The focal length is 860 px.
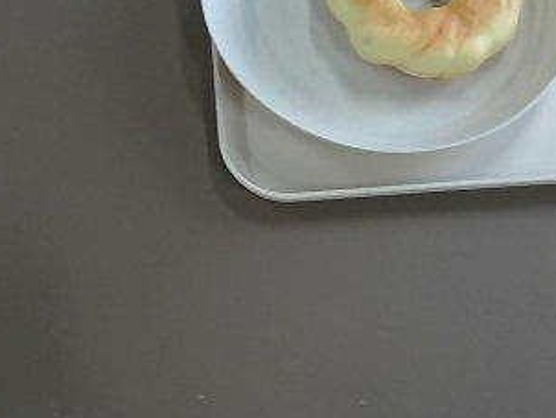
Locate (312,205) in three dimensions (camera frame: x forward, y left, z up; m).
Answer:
(0.448, -0.018, 0.002)

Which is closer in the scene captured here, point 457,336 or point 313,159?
point 457,336

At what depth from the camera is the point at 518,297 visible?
0.43 meters

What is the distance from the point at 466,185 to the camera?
0.45 m

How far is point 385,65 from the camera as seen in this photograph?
46.4 centimetres

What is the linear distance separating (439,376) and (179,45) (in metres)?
0.23

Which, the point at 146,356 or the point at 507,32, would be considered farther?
the point at 507,32

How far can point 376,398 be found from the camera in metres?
0.41

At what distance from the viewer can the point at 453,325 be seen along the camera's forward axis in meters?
0.43

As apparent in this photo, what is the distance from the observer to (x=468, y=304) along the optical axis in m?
0.43

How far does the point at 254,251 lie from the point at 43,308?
110 mm

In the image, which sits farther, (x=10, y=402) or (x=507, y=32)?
(x=507, y=32)

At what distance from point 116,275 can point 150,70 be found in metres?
0.12

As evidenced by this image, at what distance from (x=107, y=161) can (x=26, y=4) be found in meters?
0.11

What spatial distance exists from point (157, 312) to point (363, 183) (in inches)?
4.98

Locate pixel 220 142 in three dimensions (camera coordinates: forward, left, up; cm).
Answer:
(45.2, 3.1, 3.5)

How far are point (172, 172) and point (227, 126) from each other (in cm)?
3.9

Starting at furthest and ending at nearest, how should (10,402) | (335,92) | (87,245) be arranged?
(335,92)
(87,245)
(10,402)

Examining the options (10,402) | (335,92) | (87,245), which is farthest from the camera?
(335,92)

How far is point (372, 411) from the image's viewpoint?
407 millimetres

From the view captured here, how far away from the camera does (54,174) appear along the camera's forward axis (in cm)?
44.9

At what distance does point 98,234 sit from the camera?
17.19 inches

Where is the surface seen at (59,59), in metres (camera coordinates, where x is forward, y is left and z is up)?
(0.476, 0.121, 0.082)
